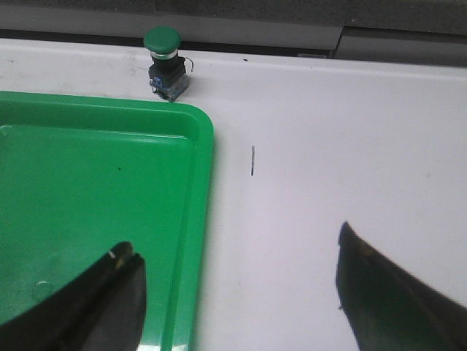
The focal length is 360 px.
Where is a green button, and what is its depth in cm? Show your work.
Location: (161, 39)
Edges: (144, 40), (180, 40)
Size in pixels = 180 - 144 = 36 px
Real size: about 3.7 cm
Depth = focal length * real size / size in pixels = 360 * 3.7 / 36 = 37.0 cm
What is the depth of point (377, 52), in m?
0.470
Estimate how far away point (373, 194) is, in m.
0.365
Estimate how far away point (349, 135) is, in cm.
40.5
